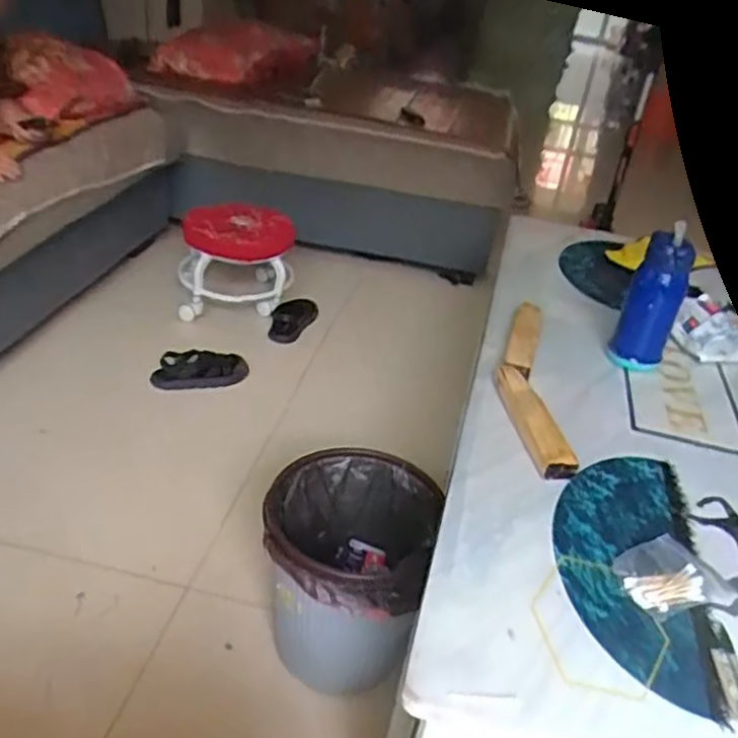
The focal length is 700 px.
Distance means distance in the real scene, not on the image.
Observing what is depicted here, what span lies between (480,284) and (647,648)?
5.576 feet

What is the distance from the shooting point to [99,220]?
1742 millimetres

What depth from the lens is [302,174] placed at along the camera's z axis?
90.73 inches

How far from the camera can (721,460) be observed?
0.926 metres

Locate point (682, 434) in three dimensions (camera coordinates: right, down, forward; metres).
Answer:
(0.434, 0.090, 0.973)

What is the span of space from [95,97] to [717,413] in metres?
1.510

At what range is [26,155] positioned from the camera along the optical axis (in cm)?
157.6

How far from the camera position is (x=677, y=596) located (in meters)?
0.690

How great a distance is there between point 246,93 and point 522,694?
231.3 centimetres

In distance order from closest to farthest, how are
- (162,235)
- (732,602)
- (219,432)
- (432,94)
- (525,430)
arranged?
(732,602) → (525,430) → (219,432) → (162,235) → (432,94)

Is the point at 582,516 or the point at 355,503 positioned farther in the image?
the point at 355,503

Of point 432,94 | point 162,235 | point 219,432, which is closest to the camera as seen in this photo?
point 219,432

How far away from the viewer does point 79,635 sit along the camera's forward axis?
1.049m

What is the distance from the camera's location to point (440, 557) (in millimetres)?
697

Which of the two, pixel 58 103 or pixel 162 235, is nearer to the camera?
pixel 58 103

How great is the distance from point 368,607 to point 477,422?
10.90 inches

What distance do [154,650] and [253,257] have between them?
3.476ft

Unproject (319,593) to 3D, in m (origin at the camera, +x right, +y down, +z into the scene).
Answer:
(-0.058, 0.267, 0.837)

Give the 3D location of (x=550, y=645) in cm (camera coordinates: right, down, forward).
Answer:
(16.6, 25.2, 64.2)

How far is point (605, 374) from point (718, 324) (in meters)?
0.233

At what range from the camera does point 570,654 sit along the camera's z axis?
0.635 metres

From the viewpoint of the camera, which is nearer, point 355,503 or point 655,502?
point 655,502

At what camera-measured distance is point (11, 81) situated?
151.6 centimetres
